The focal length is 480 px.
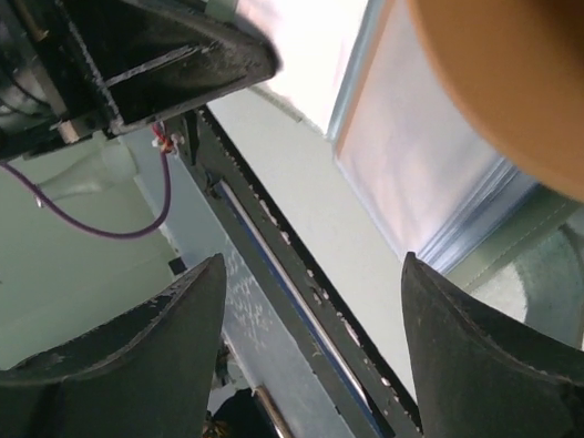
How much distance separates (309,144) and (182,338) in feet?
0.499

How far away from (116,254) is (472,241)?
5.225ft

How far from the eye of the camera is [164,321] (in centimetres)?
9.4

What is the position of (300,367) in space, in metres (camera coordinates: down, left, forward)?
(0.132, -0.009, 0.427)

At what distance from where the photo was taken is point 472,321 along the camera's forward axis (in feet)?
0.302

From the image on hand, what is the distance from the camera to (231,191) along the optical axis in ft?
1.299

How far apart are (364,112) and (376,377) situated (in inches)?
7.06

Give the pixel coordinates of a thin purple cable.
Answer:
(110, 235)

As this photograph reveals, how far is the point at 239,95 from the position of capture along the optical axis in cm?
29.1

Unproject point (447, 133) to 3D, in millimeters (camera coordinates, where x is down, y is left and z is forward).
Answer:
(-26, -48, 145)

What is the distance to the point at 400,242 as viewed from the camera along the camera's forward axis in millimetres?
194

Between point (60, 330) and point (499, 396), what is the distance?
6.205 feet

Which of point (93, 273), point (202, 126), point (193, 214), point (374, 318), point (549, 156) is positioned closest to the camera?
point (549, 156)

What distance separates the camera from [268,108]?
26.0cm

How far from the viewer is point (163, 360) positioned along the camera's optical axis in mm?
89

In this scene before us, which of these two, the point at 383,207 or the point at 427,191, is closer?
the point at 427,191

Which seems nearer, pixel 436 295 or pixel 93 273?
pixel 436 295

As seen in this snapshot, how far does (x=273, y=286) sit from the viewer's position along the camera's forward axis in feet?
1.287
